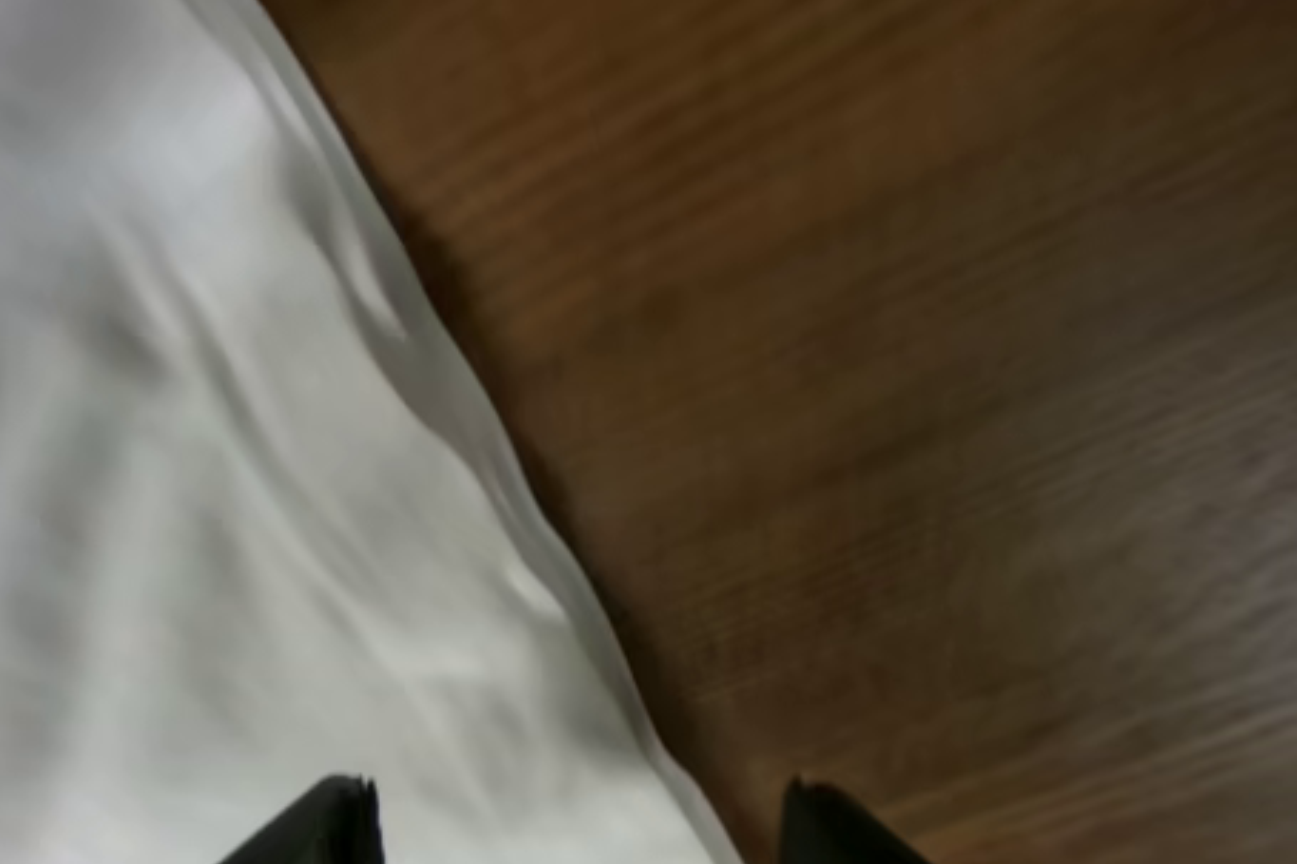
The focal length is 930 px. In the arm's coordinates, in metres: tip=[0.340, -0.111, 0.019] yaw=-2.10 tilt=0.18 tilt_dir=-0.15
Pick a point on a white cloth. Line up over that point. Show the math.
White cloth: pixel (52, 303)
Where the gripper would land: (594, 678)
Gap right in the image ≈ -0.071 m
Gap up in the image ≈ 0.049 m
Image right, in the arm's axes = (cos(yaw), sin(yaw)) = (cos(-2.10), sin(-2.10)) = (-0.505, -0.863)
Image up, in the arm's axes = (-sin(yaw), cos(yaw)) = (0.863, -0.505)
Move = gap right × image right + gap up × image up = -0.071 × (-0.505, -0.863) + 0.049 × (0.863, -0.505) = (0.078, 0.037) m
Goal = tip + move = (0.340, -0.111) + (0.078, 0.037) = (0.418, -0.074) m
Distance to move = √(0.078² + 0.037²) = 0.086 m
Lined up already (within 0.02 m)? 0.086 ≥ 0.02, so no
